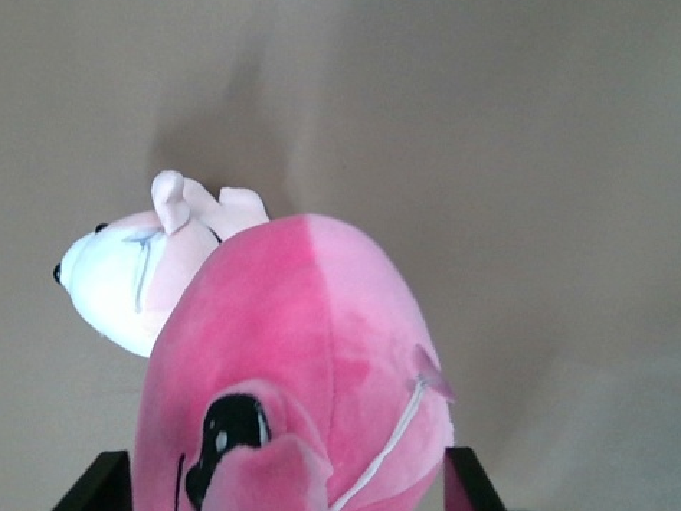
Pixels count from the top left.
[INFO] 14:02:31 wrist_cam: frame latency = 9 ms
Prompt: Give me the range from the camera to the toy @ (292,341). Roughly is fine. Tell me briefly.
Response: The depth of the toy @ (292,341) is 0.15 metres.

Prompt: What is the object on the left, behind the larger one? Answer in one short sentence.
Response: It is a pale plush animal with a white face and a black nose.

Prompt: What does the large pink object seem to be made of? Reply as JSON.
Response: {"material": "soft plush fabric"}

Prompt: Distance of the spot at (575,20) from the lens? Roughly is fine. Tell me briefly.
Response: The spot at (575,20) sits 0.47 metres from the camera.

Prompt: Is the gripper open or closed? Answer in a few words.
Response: Open, with its jaws apart.

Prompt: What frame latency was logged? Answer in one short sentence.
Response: The logged frame latency was 9 ms.

